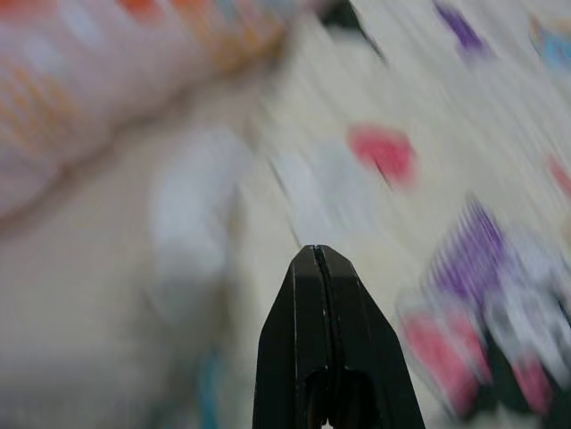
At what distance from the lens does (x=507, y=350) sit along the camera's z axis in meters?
0.308

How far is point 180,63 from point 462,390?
1.167 feet

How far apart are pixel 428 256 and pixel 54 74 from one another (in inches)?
13.21

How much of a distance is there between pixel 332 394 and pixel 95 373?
0.971ft

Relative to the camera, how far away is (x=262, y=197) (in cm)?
30.8

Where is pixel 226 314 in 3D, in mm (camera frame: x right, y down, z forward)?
(-47, 79, 281)

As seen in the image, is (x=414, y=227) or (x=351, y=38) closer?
(x=414, y=227)

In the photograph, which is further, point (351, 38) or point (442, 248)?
point (351, 38)

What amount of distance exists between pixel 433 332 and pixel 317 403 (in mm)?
257

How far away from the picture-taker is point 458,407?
0.277 metres

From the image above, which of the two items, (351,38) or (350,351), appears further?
(351,38)

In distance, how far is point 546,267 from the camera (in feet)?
1.181

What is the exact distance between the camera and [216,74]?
1.197ft

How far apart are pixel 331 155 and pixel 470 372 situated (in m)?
0.215

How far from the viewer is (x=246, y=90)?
403 millimetres

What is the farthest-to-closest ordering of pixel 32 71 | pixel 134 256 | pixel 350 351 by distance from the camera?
pixel 134 256, pixel 32 71, pixel 350 351

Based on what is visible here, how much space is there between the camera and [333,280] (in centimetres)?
8.4

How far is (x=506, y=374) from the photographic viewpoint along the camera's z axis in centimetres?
30.0

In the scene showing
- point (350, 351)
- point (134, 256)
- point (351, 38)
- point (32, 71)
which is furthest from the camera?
point (351, 38)

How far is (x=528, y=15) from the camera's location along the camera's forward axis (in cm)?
54.6

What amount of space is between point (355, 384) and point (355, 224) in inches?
10.06

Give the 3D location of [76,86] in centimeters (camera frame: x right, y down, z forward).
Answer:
(-15.8, -9.5, 26.9)

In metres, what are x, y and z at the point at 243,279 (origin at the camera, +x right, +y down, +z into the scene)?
(-0.034, 0.052, 0.285)
